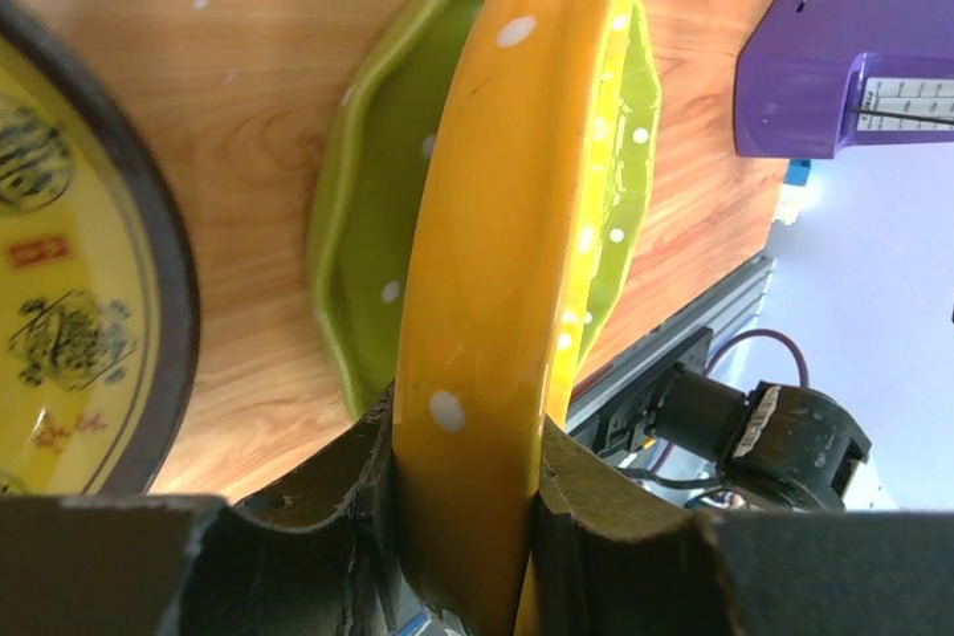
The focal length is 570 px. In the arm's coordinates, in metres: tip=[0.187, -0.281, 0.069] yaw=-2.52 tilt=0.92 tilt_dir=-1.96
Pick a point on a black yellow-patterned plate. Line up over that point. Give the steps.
Black yellow-patterned plate: pixel (47, 288)
Where the gripper would land: (352, 336)
Offset right in the picture ≈ -0.070 m
Offset up in the picture ≈ 0.036 m
Picture right, in the arm's axes = (cos(yaw), sin(yaw)) = (cos(-2.52), sin(-2.52)) = (-0.813, -0.582)
Picture up, in the arm's axes = (-sin(yaw), cos(yaw)) = (0.582, -0.813)
Move = offset right × picture right + offset up × picture up = -0.070 × (-0.813, -0.582) + 0.036 × (0.582, -0.813) = (0.078, 0.011) m
New position = tip + move = (0.187, -0.281) + (0.078, 0.011) = (0.265, -0.270) m
Length of the move = √(0.078² + 0.011²) = 0.079 m
Lined up already (within 0.02 m)? 0.079 ≥ 0.02, so no
